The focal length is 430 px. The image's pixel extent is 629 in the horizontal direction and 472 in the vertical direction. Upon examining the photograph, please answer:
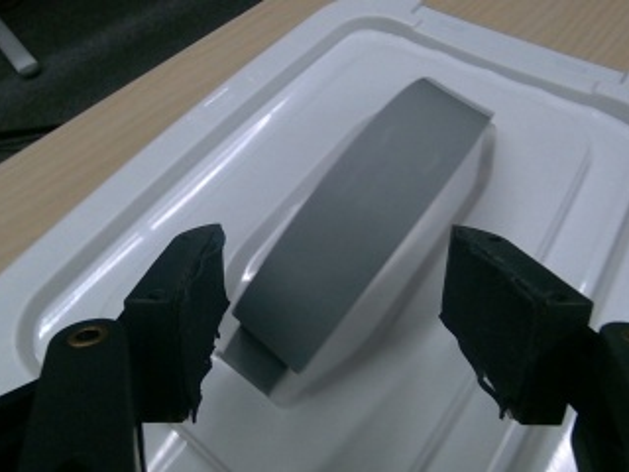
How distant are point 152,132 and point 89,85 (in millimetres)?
1219

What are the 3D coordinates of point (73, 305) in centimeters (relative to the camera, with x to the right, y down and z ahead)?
(-13.8, 4.0, 23.7)

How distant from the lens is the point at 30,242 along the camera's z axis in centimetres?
29.5

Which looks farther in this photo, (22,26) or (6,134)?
(22,26)

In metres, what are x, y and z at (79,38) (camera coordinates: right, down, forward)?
(-0.835, -0.702, 1.475)

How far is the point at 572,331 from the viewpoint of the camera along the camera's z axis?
0.072 m

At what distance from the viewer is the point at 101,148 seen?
34.2 cm

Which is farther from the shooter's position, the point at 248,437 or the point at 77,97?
the point at 77,97

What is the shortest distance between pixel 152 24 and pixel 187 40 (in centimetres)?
17.8

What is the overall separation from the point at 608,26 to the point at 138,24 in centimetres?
154.4

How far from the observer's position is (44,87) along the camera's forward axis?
134.0 cm

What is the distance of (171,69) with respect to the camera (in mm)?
391

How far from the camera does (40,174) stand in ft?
1.080

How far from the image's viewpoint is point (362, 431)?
21.7 cm

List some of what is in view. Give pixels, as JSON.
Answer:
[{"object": "white lid", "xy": [561, 126]}, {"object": "grey handle", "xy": [374, 211]}]

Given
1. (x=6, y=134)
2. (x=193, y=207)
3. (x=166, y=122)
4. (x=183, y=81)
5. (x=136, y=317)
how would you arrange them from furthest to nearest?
1. (x=6, y=134)
2. (x=183, y=81)
3. (x=166, y=122)
4. (x=193, y=207)
5. (x=136, y=317)

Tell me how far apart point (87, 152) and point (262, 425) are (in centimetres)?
25.8

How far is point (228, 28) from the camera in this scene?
1.382ft
